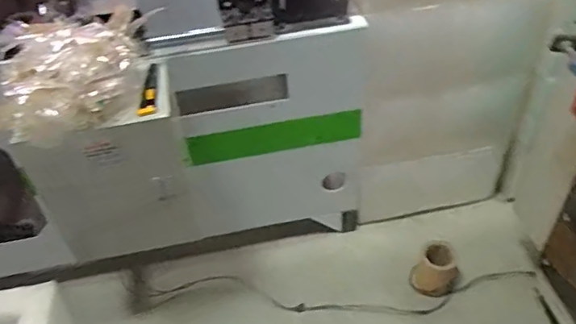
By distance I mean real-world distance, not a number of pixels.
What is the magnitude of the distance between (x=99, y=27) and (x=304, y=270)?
97.6 centimetres

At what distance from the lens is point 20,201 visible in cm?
145.7

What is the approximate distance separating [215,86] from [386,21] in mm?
423

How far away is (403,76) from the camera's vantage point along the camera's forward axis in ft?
4.508

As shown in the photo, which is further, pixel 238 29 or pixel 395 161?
pixel 395 161

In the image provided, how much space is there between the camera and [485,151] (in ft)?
5.363

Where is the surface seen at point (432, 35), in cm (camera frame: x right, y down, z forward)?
(34.5, -30.3, 131.3)

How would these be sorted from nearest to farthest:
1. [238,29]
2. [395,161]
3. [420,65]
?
[238,29]
[420,65]
[395,161]

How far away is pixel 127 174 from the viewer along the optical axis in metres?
1.169

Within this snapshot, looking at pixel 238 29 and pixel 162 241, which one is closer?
pixel 238 29

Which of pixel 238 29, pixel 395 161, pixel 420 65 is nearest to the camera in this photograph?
pixel 238 29

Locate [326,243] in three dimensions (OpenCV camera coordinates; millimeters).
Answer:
(122, 257, 1739)

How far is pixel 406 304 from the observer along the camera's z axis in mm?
1641

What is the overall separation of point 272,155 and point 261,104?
169 millimetres

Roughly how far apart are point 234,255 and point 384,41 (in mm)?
824

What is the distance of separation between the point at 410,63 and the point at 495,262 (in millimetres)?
665

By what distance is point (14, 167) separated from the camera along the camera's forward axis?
136.0cm

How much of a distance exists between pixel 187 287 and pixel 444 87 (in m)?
0.922

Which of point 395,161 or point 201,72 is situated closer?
point 201,72

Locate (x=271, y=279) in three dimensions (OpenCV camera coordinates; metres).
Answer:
(-0.051, 0.362, 1.689)

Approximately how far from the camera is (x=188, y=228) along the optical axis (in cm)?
136.9

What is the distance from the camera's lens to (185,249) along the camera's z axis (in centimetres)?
168.6

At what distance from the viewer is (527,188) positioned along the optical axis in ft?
5.542
